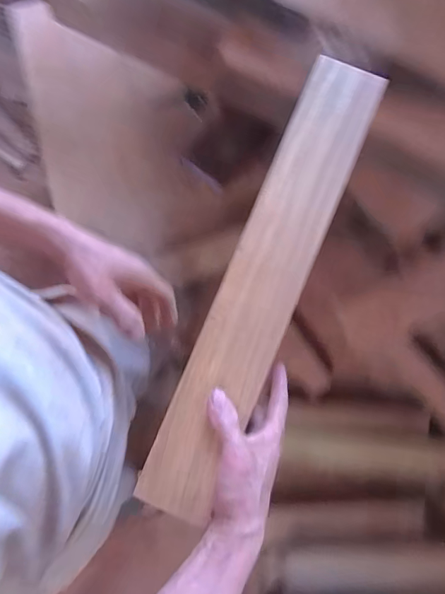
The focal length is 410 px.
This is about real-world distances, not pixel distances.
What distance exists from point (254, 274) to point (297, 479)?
2.866ft

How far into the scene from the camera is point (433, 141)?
1.726 ft

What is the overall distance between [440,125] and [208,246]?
0.612 m

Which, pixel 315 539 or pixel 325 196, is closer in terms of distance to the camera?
pixel 325 196

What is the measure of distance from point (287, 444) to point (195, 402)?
809mm

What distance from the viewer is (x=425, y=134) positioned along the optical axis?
20.61 inches

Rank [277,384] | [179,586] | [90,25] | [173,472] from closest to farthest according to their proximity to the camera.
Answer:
[179,586], [173,472], [277,384], [90,25]

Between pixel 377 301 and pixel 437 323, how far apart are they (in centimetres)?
15.7

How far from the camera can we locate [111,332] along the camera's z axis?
0.590m

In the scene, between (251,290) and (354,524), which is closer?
(251,290)

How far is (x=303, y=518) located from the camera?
3.515ft

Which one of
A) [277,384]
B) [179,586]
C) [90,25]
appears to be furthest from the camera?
[90,25]

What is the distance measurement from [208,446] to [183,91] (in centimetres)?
84.8

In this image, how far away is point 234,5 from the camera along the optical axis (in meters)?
0.526

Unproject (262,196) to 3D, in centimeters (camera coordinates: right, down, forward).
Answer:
(4.1, -10.4, 42.5)

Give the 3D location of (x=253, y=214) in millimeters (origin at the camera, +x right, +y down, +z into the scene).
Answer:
(32, -85, 423)

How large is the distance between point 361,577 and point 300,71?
1064 millimetres

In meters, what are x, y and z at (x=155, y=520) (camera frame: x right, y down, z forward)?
(-0.184, 0.616, 1.129)

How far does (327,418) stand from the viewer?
114.9 centimetres

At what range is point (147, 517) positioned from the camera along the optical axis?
1140mm

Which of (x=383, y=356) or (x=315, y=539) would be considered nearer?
(x=315, y=539)

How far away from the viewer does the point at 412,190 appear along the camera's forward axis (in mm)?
636

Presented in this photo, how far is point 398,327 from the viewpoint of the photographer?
111.5 cm
